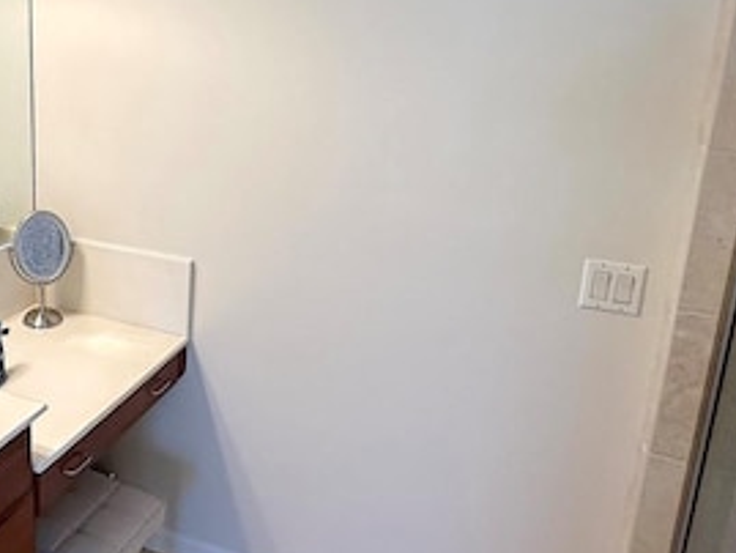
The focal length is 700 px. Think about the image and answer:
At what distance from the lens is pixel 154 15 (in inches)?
64.5

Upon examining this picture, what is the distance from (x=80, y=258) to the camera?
1901 mm

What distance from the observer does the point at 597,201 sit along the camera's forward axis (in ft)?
5.34

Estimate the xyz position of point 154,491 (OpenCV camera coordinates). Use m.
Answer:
(-0.66, 0.65, 2.13)

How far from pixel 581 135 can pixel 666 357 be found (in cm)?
47

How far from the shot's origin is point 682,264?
5.22ft

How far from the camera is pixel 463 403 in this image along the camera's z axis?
6.01 feet

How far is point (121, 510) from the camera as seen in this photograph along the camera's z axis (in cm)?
174

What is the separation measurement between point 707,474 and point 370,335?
702 millimetres

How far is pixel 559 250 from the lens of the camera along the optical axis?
1.68 metres

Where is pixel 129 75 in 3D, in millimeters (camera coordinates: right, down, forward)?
(-622, -527, 1699)

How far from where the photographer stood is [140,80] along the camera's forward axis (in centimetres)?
170

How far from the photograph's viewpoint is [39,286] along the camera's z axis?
183 centimetres

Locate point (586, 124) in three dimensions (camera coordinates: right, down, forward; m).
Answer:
(0.42, -0.32, 1.58)

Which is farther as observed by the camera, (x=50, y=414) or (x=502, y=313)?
(x=502, y=313)

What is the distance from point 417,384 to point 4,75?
1.35 metres

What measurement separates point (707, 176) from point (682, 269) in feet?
0.62

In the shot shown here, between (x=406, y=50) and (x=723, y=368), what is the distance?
0.87 meters

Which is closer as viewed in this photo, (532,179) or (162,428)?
(532,179)

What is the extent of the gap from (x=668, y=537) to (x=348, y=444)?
0.69 meters
